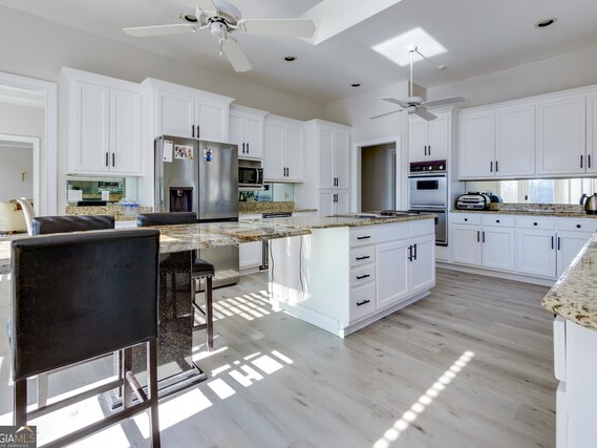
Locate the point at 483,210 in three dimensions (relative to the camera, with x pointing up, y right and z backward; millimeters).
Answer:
(199, 2682, -4538)

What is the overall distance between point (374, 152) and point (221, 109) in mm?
4243

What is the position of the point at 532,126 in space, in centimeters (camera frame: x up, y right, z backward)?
(130, 311, -414)

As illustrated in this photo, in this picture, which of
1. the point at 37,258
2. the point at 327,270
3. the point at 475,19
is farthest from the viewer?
the point at 475,19

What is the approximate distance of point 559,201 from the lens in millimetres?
4213

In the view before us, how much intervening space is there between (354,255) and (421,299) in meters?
1.41

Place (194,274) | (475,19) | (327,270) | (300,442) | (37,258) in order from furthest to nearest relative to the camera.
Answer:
(475,19) → (327,270) → (194,274) → (300,442) → (37,258)

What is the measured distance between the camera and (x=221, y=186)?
4.12 metres

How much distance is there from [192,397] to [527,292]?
3781 mm

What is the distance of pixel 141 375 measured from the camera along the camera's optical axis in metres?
1.95

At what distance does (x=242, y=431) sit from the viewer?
1.53 metres

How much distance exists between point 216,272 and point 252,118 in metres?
2.41

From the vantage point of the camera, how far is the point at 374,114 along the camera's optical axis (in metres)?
5.77

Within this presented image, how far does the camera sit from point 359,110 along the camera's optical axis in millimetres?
5971

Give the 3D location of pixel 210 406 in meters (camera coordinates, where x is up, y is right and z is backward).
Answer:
(-0.98, -0.47, -1.71)

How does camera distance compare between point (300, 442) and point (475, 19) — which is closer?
point (300, 442)

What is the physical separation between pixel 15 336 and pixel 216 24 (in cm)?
217

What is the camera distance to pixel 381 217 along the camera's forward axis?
2.86 metres

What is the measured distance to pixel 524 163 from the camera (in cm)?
426

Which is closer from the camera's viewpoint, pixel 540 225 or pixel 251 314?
pixel 251 314

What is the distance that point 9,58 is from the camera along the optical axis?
11.0 ft

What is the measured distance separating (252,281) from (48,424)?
8.90 feet

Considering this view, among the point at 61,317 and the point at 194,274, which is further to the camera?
the point at 194,274
